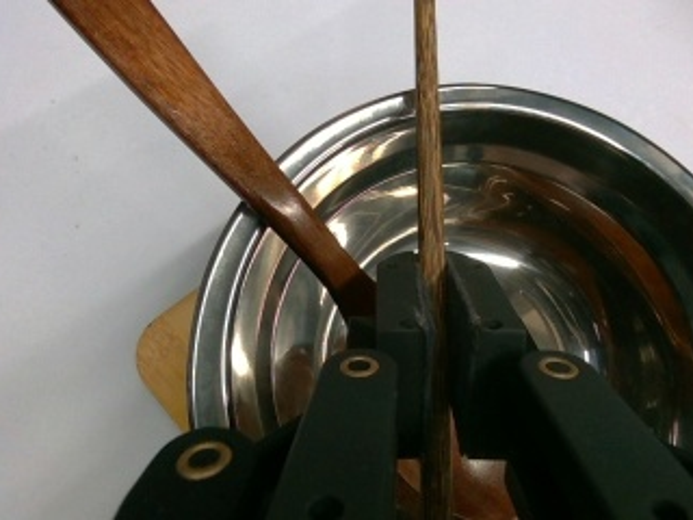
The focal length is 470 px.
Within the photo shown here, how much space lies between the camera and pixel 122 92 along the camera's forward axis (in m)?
0.18

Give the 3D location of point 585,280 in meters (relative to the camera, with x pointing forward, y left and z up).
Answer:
(0.138, -0.073, -0.006)

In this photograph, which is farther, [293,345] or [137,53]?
[293,345]

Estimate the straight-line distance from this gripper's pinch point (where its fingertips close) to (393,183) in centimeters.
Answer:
3.6

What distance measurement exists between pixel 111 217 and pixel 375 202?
89mm

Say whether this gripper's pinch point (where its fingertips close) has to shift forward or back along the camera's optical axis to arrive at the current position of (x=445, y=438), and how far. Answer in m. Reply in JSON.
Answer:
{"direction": "back", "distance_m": 0.026}

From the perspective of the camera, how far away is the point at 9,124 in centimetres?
17.1

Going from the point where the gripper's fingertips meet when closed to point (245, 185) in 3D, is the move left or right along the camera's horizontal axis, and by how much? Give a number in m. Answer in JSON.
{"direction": "left", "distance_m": 0.040}

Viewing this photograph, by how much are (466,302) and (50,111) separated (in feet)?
0.54

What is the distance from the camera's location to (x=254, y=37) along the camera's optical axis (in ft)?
0.62

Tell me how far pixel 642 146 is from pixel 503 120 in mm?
37

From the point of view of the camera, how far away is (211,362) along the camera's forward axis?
9.5 centimetres

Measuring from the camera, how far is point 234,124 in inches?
3.97

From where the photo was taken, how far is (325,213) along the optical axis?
0.12 m

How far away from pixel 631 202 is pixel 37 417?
17.5 centimetres

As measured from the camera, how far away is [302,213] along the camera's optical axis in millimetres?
103

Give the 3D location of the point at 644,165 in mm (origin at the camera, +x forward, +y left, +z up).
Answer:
(116, -78, 25)

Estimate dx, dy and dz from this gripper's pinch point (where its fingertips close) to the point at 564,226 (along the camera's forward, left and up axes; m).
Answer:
(0.023, -0.046, 0.018)

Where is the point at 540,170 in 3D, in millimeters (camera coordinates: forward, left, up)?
(129, -55, 26)

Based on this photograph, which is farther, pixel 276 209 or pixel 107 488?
pixel 107 488

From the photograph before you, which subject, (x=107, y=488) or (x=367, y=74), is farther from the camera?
(x=367, y=74)

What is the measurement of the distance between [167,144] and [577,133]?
134 millimetres

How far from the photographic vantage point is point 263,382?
97 mm

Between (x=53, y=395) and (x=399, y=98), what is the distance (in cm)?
12.6

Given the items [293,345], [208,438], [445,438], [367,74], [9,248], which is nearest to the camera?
[208,438]

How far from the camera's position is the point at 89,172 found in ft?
0.54

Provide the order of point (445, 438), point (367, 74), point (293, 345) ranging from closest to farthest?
1. point (445, 438)
2. point (293, 345)
3. point (367, 74)
